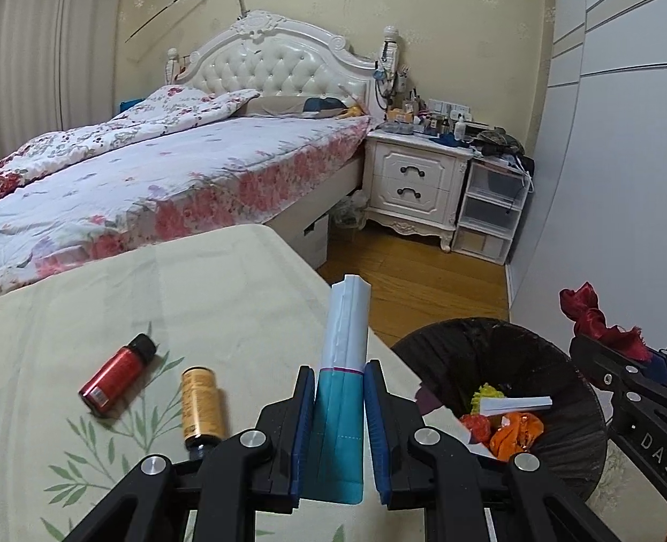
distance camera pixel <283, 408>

0.1m

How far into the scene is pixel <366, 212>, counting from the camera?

1.7m

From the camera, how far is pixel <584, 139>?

0.7m

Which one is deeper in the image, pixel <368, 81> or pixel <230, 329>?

Pixel <368, 81>

